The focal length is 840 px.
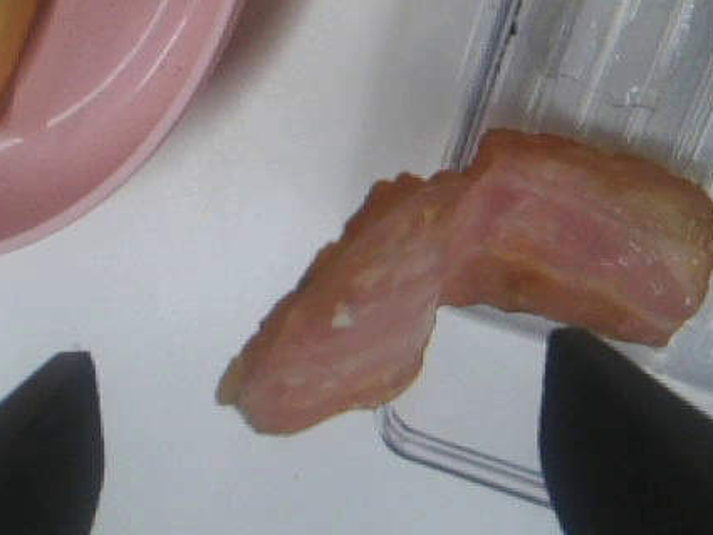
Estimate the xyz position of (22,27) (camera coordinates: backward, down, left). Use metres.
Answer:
(-0.184, -0.055, 0.076)

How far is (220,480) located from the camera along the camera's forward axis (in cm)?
24.3

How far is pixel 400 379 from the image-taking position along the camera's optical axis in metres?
0.154

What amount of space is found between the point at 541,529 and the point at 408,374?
0.322ft

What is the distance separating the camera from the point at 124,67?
0.192 m

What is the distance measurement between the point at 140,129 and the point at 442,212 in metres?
0.080

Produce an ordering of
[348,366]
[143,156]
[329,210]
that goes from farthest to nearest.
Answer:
[329,210]
[143,156]
[348,366]

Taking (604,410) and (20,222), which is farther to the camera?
(20,222)

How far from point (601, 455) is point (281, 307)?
48 millimetres

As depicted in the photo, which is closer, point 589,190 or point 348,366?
point 348,366

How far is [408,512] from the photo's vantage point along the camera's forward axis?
0.776 feet

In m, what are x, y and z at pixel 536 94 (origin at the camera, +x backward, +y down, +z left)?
(-0.184, -0.038, -0.039)

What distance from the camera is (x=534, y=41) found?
17.9 cm

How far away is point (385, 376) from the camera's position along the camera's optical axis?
15.0cm

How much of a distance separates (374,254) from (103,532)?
0.175 meters

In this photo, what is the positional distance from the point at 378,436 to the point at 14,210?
10.9cm

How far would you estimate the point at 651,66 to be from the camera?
178 mm

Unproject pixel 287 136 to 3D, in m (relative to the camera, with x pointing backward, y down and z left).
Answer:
(-0.197, -0.031, 0.016)

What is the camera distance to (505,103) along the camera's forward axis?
186 millimetres

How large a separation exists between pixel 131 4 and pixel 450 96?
76 mm

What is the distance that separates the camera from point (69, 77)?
19.6 centimetres

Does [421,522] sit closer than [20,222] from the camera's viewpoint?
No

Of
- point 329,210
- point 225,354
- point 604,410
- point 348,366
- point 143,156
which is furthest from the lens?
point 225,354
